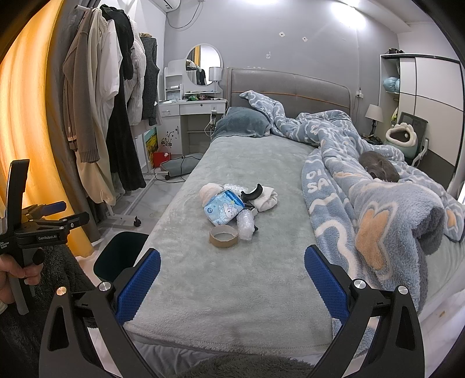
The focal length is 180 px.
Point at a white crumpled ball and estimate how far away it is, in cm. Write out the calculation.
Location: (210, 191)
Opposite edges: (201, 198), (218, 184)
Apparent size = sqrt((218 - 201)**2 + (198 - 184)**2) = 22 px
Actual size ~ 5.3 cm
Distance = focal length * actual size / apparent size = 180 * 5.3 / 22 = 43.4 cm
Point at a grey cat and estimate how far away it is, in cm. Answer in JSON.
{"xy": [379, 170], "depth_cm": 57.0}
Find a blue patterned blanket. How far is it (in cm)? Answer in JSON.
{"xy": [372, 186], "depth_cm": 24.8}
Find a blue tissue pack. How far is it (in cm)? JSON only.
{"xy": [223, 210], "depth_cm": 37.5}
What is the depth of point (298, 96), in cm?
163.3
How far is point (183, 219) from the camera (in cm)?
39.1
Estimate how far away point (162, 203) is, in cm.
122.0
